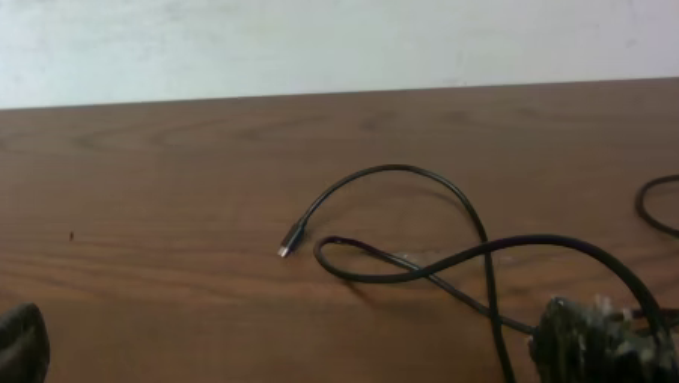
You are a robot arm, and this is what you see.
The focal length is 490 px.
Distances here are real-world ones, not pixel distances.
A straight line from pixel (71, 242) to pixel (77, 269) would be 39mm long.
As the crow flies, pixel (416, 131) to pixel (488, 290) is 227mm.
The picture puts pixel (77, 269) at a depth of 358mm.
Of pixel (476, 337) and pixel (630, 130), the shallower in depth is pixel (476, 337).
